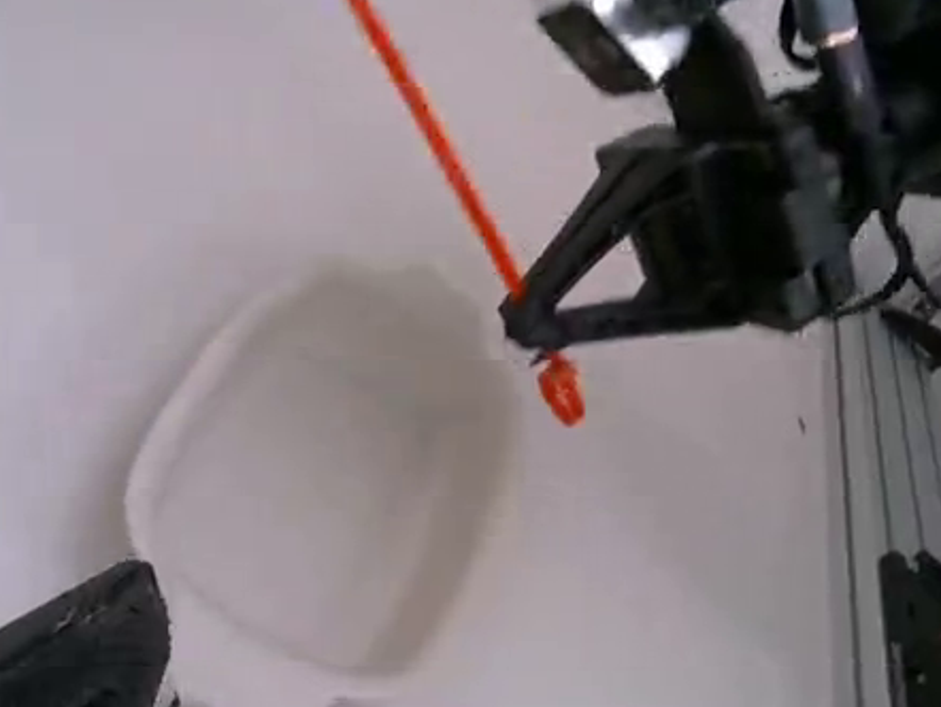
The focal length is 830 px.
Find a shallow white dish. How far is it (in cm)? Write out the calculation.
Location: (318, 492)
Opposite edges: (169, 402), (467, 586)
Size in pixels = sqrt((467 - 169)^2 + (586 - 402)^2) = 350 px
True size: about 14.2 cm
Distance = focal length * true size / size in pixels = 830 * 14.2 / 350 = 33.7 cm
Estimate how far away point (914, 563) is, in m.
0.595
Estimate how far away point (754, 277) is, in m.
0.280
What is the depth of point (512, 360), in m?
0.502
